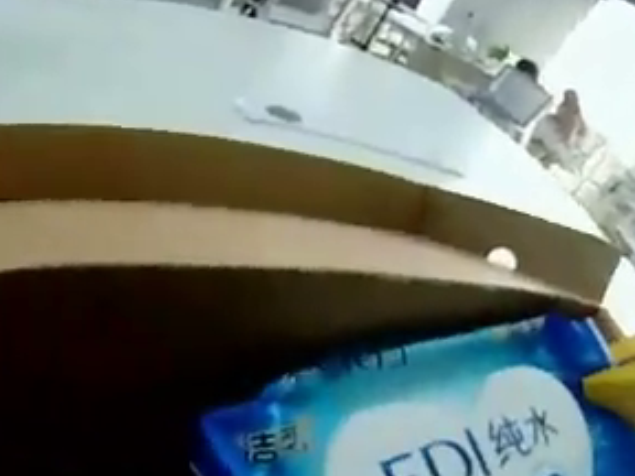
Estimate how far from the lens the spot at pixel (554, 133) is. Measure in centimeters. Round it. Answer in JSON.
=> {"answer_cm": 367}
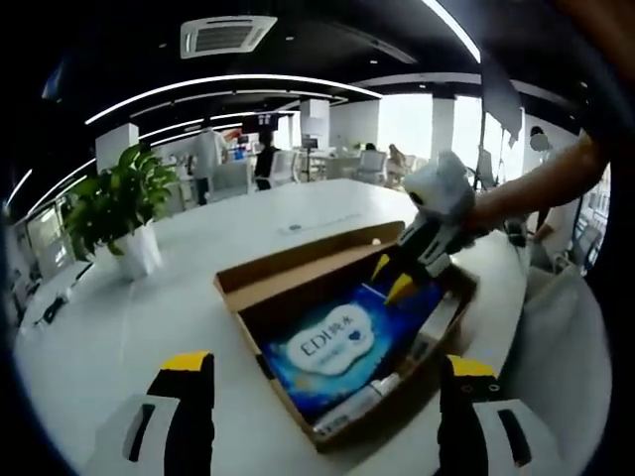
Estimate how far from the lens the spot at pixel (418, 270) is. Measure in centimeters. Round it. Answer in JSON.
=> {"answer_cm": 24}
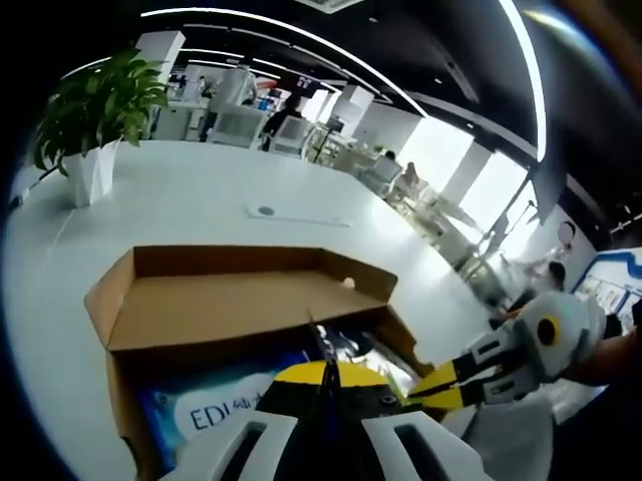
Estimate how far from the lens the blue pack seen at (216, 413) is. Measure in centimeters. Round it. Answer in JSON.
=> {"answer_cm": 12}
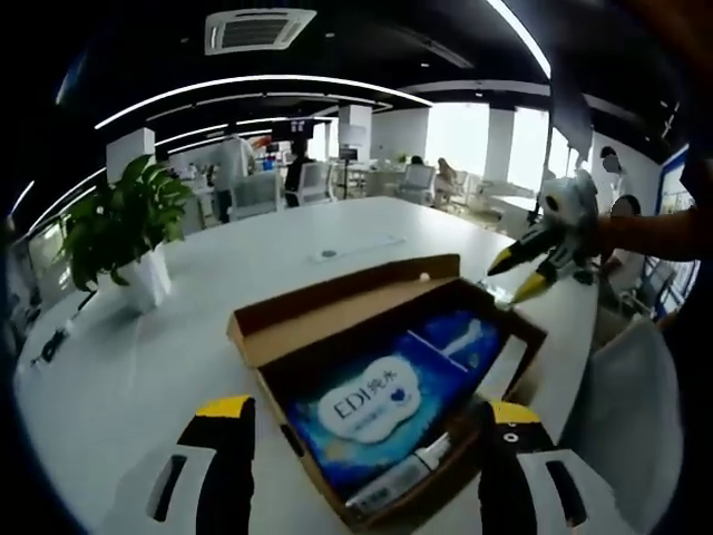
Estimate how far from the lens the spot at pixel (475, 164) is. Measure in centimeters. Round it. Answer in JSON.
=> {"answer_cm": 382}
